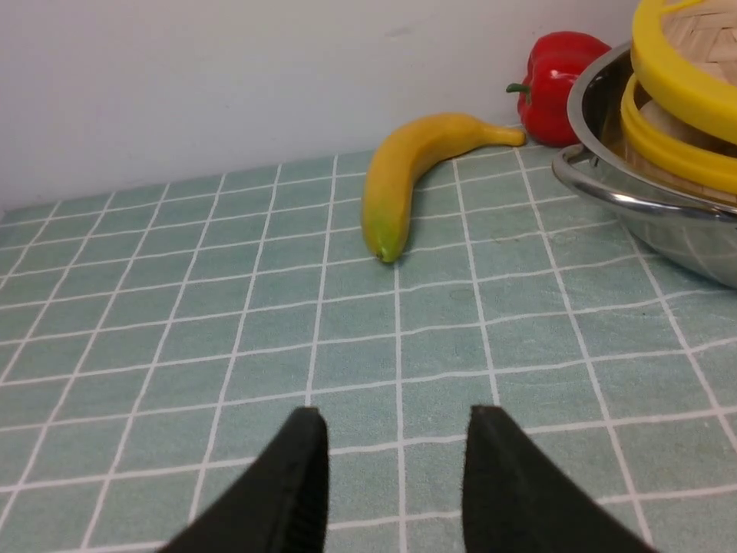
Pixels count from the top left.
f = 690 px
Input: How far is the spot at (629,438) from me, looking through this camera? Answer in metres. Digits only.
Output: 0.296
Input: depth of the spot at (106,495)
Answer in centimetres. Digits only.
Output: 31.7
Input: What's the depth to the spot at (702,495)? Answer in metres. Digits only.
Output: 0.269
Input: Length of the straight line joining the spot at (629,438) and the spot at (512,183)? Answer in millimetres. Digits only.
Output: 226
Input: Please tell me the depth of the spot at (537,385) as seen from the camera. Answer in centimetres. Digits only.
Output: 32.8
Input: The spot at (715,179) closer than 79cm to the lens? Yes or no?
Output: Yes
